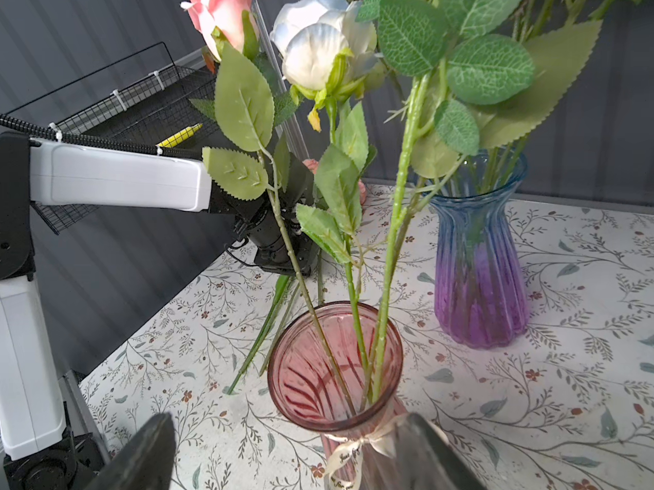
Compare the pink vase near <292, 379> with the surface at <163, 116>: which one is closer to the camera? The pink vase near <292, 379> is in front.
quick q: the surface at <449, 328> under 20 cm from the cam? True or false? false
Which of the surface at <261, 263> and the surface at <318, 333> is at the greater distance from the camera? The surface at <261, 263>.
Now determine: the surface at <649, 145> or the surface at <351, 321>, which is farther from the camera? Looks like the surface at <649, 145>.
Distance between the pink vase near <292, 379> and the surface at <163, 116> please I'd say 62.1 cm.
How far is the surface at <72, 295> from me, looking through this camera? 63.8 cm, roughly.
